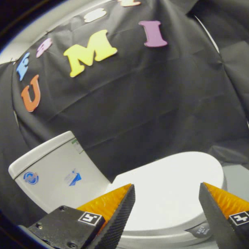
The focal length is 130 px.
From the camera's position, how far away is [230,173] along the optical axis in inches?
26.32

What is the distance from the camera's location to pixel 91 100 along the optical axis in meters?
0.974

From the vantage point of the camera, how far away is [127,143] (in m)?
1.050

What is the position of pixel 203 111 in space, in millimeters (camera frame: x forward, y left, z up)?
(837, -571, 118)

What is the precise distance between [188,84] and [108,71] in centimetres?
59.7

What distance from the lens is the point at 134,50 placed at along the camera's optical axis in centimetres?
80.9

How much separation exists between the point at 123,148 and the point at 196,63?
3.084 ft

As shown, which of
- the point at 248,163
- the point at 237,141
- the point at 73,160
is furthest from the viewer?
the point at 237,141

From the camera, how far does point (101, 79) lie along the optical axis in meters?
0.917

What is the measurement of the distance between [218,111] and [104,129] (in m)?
0.886

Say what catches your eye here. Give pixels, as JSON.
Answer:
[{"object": "toilet lid", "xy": [169, 190]}, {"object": "boxy tank", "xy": [58, 173]}]

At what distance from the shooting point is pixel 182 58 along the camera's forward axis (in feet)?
2.496

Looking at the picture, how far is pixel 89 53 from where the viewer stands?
33.65 inches

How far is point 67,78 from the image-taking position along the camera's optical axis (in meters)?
0.947

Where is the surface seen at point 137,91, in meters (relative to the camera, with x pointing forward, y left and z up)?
(0.911, -0.078, 0.272)

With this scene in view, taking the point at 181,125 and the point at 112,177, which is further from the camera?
the point at 112,177

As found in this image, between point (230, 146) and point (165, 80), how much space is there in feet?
2.657

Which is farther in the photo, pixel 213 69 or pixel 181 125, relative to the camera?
pixel 181 125
